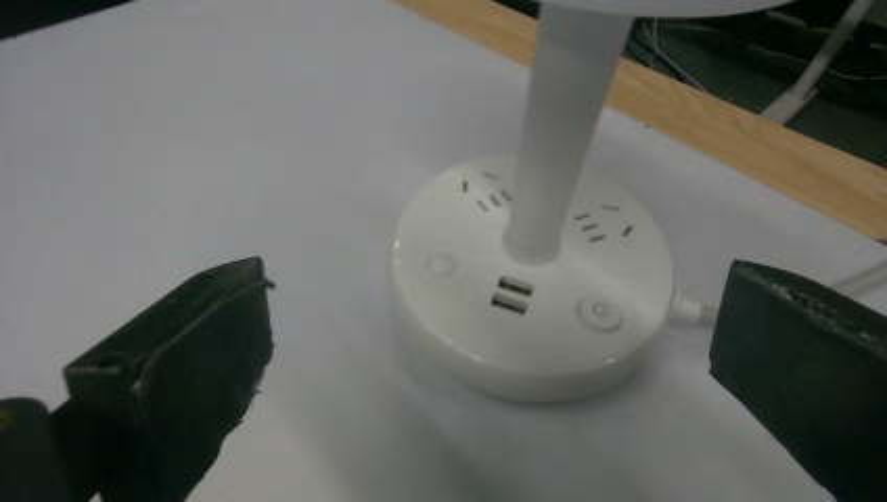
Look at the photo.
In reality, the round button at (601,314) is 15 mm wide.
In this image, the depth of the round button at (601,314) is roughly 165 mm.
